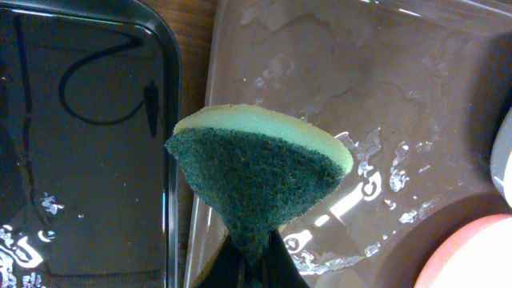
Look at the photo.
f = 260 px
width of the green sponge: 0.044 m.
